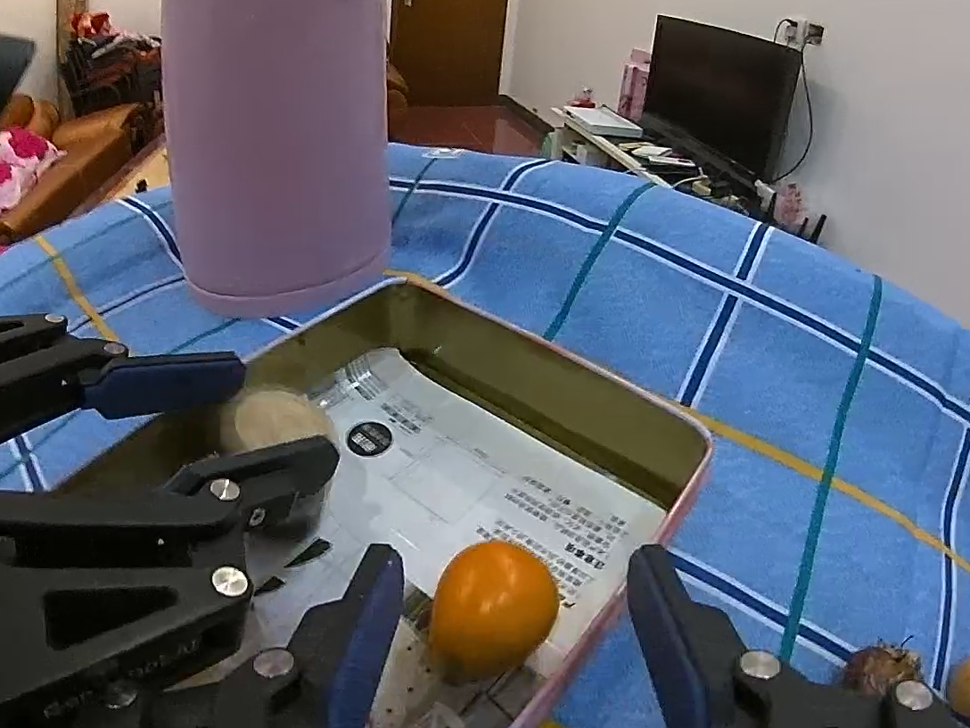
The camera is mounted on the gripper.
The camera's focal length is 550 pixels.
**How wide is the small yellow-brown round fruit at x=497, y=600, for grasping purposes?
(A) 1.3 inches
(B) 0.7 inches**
(A) 1.3 inches

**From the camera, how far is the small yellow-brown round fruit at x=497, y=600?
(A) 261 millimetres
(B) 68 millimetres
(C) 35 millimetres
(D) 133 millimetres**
(D) 133 millimetres

